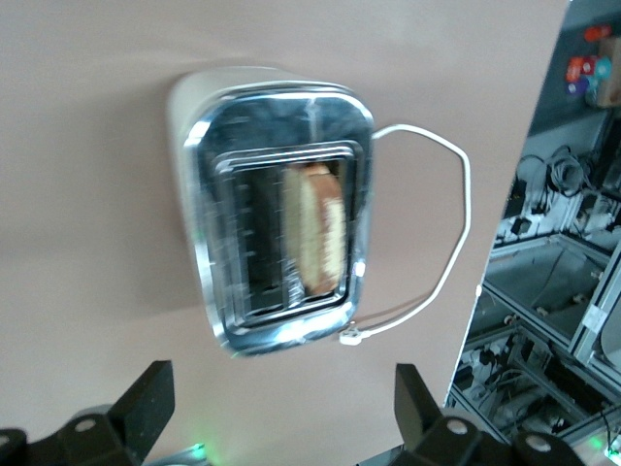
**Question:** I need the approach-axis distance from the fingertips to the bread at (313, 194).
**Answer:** Approx. 12.4 cm.

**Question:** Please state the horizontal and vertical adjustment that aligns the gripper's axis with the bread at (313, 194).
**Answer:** Right 1.3 cm; up 7.5 cm.

